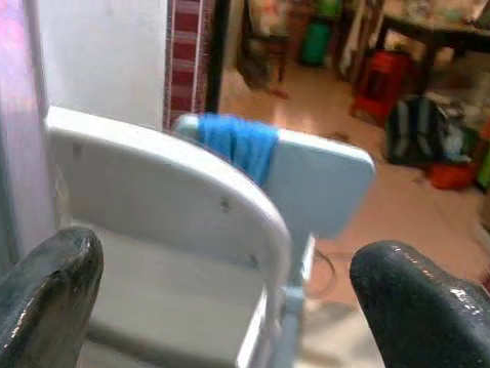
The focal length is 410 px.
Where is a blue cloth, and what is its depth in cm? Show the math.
Location: (234, 144)
Opposite edges: (195, 137), (272, 157)
Span in pixels = √((272 − 195)² + (157 − 137)²) = 80 px
Physical span ≈ 13.5 cm
Depth = focal length × physical span / span in pixels = 410 × 13.5 / 80 = 69.2 cm
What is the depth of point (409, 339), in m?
0.079
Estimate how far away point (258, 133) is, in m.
0.688
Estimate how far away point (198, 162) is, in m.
0.390
